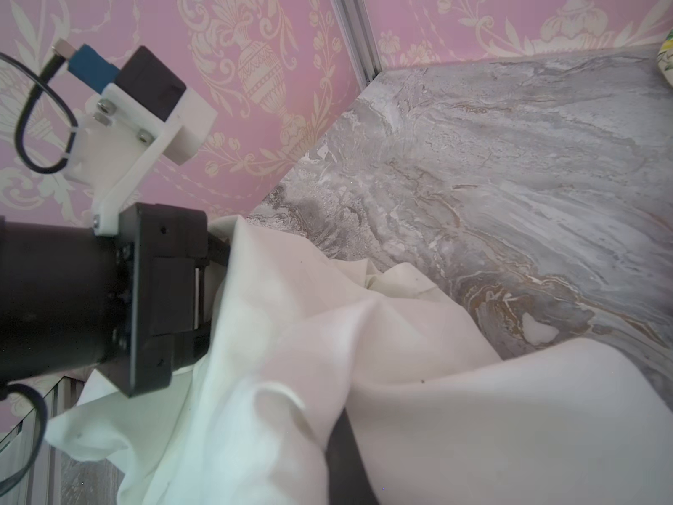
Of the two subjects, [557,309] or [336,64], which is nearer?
[557,309]

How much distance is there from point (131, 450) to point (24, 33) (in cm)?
40.1

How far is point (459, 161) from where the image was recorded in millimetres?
319

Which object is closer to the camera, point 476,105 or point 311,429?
point 311,429

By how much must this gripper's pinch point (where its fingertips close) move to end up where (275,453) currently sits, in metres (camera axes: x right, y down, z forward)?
(-0.011, 0.004, -0.017)

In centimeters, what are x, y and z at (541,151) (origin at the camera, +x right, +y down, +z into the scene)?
(19.6, -9.2, 28.3)

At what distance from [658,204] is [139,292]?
1.071ft

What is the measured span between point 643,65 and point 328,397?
1.374 feet

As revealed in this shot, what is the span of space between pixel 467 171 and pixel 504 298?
0.140 m

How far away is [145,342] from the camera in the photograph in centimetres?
9.6

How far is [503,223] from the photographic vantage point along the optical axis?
0.257 m

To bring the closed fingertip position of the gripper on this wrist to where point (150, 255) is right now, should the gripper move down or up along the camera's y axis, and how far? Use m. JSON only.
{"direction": "up", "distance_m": 0.047}

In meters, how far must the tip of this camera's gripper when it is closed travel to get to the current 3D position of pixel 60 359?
0.098

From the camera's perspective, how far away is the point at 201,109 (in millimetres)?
154

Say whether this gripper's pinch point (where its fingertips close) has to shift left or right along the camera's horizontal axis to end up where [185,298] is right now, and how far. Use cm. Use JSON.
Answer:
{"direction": "left", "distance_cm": 5.2}

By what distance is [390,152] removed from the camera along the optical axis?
14.92 inches

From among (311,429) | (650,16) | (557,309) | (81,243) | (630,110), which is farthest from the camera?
(650,16)

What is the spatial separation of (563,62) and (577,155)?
0.153 metres

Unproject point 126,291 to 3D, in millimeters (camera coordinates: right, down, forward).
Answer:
(-82, 14, 106)

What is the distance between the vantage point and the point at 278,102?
0.486 meters

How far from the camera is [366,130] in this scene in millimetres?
434

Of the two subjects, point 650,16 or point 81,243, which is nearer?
point 81,243

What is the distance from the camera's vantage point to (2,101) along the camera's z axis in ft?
0.920

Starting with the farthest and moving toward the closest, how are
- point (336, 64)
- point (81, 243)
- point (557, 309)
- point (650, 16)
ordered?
point (336, 64) → point (650, 16) → point (557, 309) → point (81, 243)

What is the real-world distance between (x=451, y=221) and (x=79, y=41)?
451 mm

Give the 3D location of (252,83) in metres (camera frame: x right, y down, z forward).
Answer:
(-0.137, -0.257, 0.445)

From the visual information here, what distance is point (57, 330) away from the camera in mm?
97
